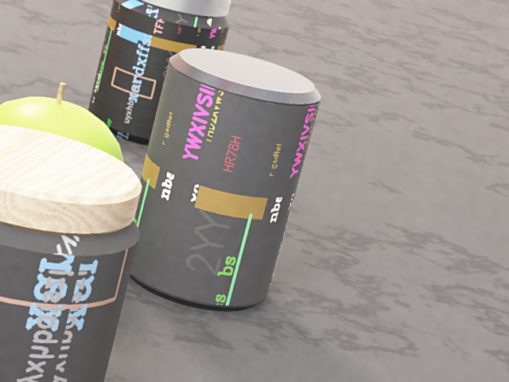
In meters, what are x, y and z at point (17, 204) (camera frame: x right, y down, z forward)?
(-0.081, 0.005, 0.566)

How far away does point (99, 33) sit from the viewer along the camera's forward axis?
131.1 centimetres

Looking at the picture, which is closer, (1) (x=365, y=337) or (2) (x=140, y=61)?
(1) (x=365, y=337)

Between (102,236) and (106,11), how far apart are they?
0.834 m

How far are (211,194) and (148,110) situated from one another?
0.873 ft

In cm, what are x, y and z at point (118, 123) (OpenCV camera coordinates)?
(-8.4, -4.2, 102.2)

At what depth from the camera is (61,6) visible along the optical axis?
1.372 meters

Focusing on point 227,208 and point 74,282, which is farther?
point 227,208

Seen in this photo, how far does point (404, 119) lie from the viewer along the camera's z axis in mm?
1289

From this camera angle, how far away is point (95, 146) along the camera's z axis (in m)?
0.764

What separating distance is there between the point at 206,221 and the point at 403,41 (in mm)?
900

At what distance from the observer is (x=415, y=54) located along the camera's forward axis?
5.181ft

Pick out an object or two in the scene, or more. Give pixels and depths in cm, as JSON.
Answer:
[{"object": "can", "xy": [220, 178], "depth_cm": 75.6}]

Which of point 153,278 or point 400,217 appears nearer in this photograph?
point 153,278

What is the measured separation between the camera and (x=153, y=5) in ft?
3.291

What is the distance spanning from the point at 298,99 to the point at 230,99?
0.033m

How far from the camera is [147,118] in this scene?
101.7 centimetres

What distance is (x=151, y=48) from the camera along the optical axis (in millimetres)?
1005
